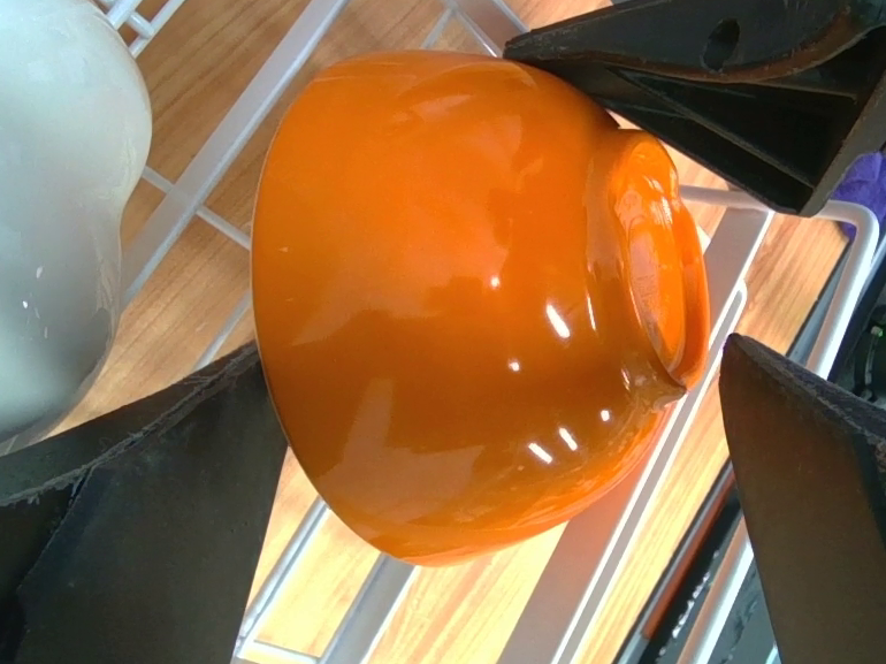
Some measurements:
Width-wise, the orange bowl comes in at 3.4 inches.
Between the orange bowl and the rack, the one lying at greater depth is the rack.
